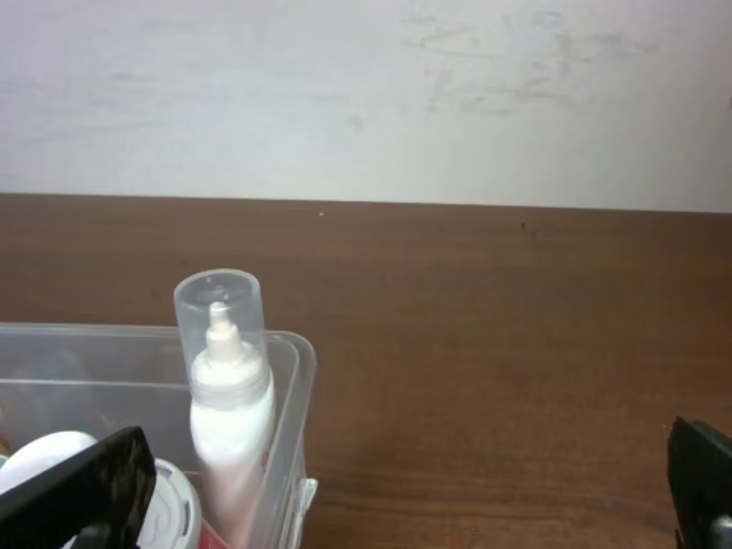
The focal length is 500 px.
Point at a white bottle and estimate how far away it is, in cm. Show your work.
Pixel: (234, 403)
Endpoints: (191, 425), (273, 425)
Size in pixels = 273 − 191 = 82 px
Physical size ≈ 3.0 cm
Depth = focal length × physical size ÷ size in pixels = 500 × 3.0 ÷ 82 = 18.3 cm
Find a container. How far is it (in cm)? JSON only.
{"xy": [26, 380], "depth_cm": 25.2}
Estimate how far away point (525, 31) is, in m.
0.526
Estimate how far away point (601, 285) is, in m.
0.461
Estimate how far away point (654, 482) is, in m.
0.090
